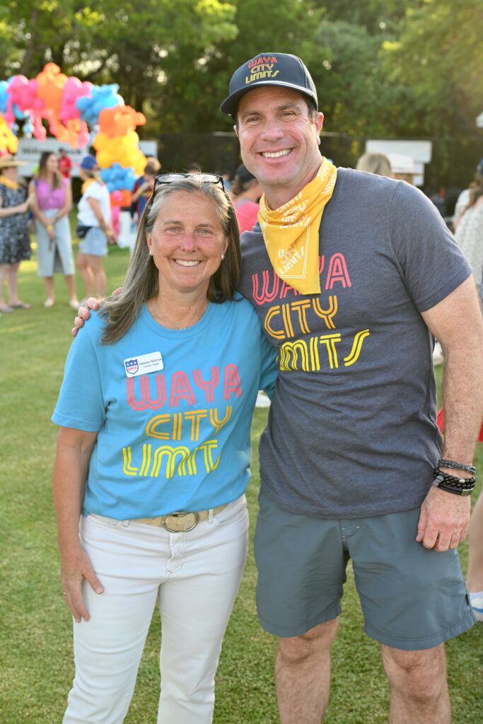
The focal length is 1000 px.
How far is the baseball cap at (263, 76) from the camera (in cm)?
195.0
